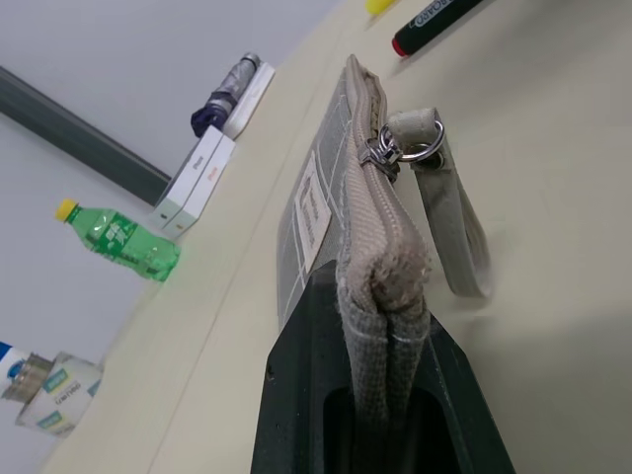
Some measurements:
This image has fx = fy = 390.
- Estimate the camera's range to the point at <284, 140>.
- 423 mm
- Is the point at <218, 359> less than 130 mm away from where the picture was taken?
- No
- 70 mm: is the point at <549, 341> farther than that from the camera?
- Yes
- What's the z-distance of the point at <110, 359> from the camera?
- 509 mm
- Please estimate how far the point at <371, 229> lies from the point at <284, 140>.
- 379 mm
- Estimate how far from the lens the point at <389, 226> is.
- 61 mm
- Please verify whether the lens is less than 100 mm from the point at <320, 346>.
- Yes
